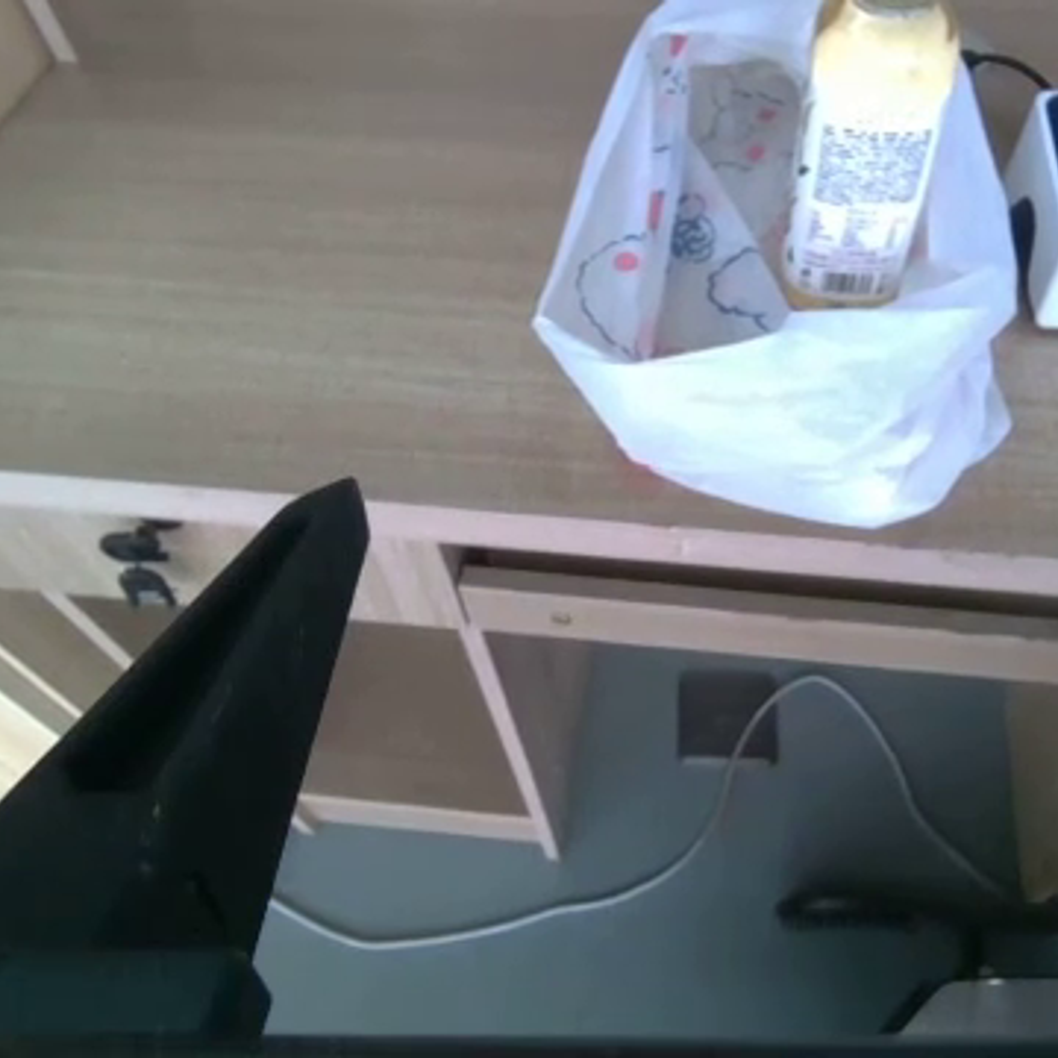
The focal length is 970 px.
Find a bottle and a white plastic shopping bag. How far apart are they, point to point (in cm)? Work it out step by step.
Bottle: pixel (886, 54), depth ≈ 37.3 cm
White plastic shopping bag: pixel (818, 415), depth ≈ 35.8 cm
Gap across the image ≈ 14.6 cm
Depth gap = 37.3 - 35.8 = 1.5 cm
Distance = √(gap across the image² + depth gap²) = √(14.6² + 1.5²) = 14.7 cm
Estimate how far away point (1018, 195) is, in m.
0.49
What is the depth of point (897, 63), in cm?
37.3
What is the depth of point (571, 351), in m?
0.37
